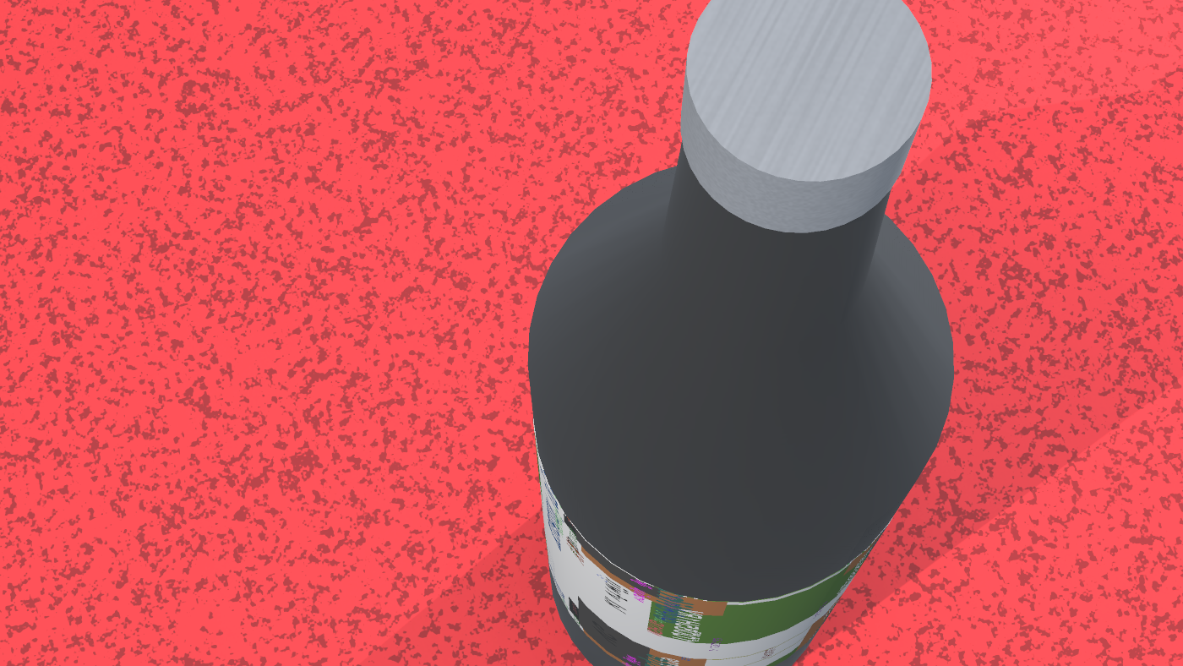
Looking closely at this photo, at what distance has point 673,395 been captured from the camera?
0.308 meters

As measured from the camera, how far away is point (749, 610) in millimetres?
379

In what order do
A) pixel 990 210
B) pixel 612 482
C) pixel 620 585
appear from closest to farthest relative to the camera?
pixel 612 482 < pixel 620 585 < pixel 990 210

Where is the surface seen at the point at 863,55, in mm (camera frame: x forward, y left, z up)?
(239, -33, 34)

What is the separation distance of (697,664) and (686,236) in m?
0.193

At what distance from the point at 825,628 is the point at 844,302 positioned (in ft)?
0.814

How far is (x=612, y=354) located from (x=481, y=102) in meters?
0.263

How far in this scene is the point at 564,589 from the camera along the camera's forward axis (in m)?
0.461

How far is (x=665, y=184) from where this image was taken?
322 millimetres

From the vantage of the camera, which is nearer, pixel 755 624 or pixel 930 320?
pixel 930 320

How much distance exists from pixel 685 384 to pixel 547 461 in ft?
0.199

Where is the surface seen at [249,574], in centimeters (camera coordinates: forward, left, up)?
(52.3, 9.2, -6.5)

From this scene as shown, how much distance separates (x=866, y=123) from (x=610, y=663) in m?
0.275

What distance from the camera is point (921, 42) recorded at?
0.785 ft

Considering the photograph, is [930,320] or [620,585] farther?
[620,585]

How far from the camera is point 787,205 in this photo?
241mm

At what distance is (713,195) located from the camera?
25.0 centimetres

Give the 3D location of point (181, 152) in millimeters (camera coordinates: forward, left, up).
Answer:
(562, 118, 52)

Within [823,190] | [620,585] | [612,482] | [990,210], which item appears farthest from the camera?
[990,210]

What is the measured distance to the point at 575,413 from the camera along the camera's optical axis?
33.2 centimetres

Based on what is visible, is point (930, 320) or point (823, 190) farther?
point (930, 320)

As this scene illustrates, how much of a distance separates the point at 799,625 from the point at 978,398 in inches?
5.50

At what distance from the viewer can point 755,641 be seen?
1.374 feet
